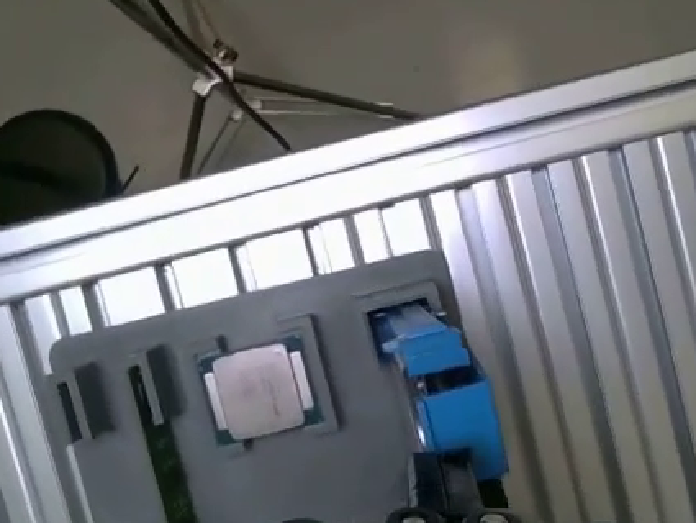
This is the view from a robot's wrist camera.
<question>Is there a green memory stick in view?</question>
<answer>yes</answer>
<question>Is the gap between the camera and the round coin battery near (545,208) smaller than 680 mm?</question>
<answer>No round coin battery in view, so I can't say.</answer>
